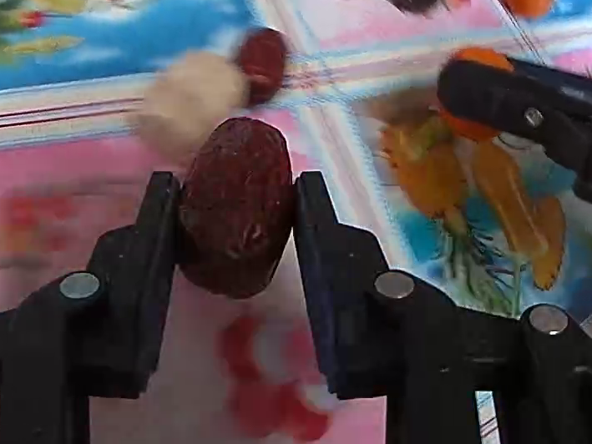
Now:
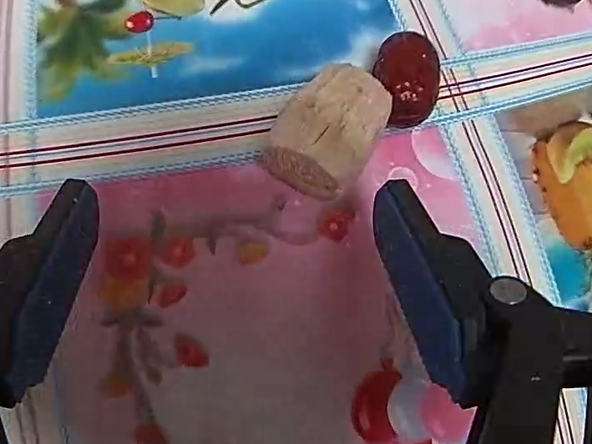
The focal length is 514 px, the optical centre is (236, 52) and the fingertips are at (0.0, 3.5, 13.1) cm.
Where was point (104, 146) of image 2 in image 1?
[2, 119]
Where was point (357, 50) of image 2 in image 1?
[221, 45]
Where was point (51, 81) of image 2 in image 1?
out of view
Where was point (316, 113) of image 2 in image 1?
[179, 93]
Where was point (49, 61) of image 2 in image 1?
out of view
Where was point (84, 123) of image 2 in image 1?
out of view
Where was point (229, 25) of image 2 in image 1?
[110, 22]
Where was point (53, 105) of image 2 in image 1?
out of view
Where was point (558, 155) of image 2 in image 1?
[408, 138]
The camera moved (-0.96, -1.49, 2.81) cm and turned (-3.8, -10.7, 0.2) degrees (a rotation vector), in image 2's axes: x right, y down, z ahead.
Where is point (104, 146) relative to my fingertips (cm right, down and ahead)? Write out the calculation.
Match in image 1: (2, 119)
Lens distortion: noticeable, but triangulation still works here
Without the rotation = (2, 119) rotated by (3.8, 10.7, -0.2) degrees = (111, 82)
Disparity in y = 82 - 146 = -64 px
Pixels from centre = 82 - 52 = 30 px
Depth = (focal length · move down - pixels from centre · move ahead) / disparity = (514 · (-1.49) - 30 · 2.81) / (-64) = (-765.86 - 84.3) / (-64) = -850.16 / (-64) = 13.3 cm
Right of the camera = (x - centre x) · depth / focal length = (104 - 236) · 13.3 / 514 = -3.4 cm
Down from the camera = (y - centre y) · depth / focal length = (146 - 52) · 13.3 / 514 = 2.4 cm
Offset = (right, down, depth) - fingertips = (-3.4, 2.4, 13.3) - (0.0, 3.5, 13.1) = (-3.4, -1.1, 0.2) cm
If I closed now, would that point be between the fingertips? maybe
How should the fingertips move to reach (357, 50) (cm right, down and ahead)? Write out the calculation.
Match in image 1: (221, 45)
Lens distortion: small
Without the rotation = (221, 45) rotated by (3.8, 10.7, -0.2) degrees = (318, 10)
Disparity in y = 10 - 50 = -40 px
Pixels from centre = 10 - 52 = -42 px
Depth = (focal length · move down - pixels from centre · move ahead) / disparity = (514 · (-1.49) - (-42) · 2.81) / (-40) = (-765.86 - (-118.02)) / (-40) = -647.84 / (-40) = 16.2 cm
Right of the camera = (x - centre x) · depth / focal length = (357 - 236) · 16.2 / 514 = 3.8 cm
Down from the camera = (y - centre y) · depth / focal length = (50 - 52) · 16.2 / 514 = -0.1 cm
Offset = (right, down, depth) - fingertips = (3.8, -0.1, 16.2) - (0.0, 3.5, 13.1) = (3.8, -3.6, 3.1) cm
If I closed now, would that point be between the fingertips? no
